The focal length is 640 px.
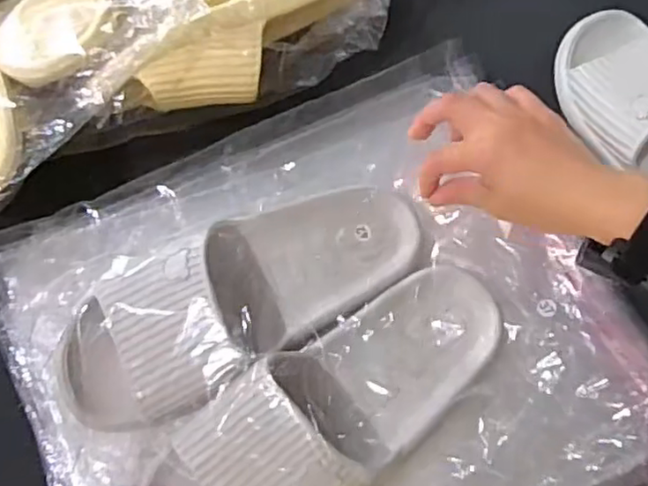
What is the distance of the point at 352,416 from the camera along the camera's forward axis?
382 millimetres

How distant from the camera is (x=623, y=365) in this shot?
1.335 ft

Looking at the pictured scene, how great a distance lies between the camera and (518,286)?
1.503 feet

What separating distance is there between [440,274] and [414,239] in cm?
3.8

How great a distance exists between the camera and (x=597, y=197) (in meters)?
0.370

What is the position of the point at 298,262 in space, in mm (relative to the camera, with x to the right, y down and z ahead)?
(-17, 14, 453)

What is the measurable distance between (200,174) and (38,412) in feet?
0.660

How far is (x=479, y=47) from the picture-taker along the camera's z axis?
0.586 metres

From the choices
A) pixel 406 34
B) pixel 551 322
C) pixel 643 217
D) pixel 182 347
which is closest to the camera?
pixel 643 217

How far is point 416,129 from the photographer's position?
1.512ft

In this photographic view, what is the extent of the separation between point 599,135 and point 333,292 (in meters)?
0.259

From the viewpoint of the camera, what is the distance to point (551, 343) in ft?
1.441

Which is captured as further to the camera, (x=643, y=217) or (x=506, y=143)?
(x=506, y=143)

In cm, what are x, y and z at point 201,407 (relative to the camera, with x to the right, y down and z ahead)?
(-7.5, 10.2, 39.5)

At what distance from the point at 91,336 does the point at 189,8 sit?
23.5 cm

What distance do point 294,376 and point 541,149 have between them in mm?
204

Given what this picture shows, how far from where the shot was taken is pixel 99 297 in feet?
1.382

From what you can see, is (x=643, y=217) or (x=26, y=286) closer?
(x=643, y=217)

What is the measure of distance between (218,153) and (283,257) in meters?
0.099

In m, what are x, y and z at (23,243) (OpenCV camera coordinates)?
(-0.210, 0.002, 0.463)

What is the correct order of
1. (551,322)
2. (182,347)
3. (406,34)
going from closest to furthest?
(182,347)
(551,322)
(406,34)

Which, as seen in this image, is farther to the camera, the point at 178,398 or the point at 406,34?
the point at 406,34

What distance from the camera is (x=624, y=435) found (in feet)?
1.278
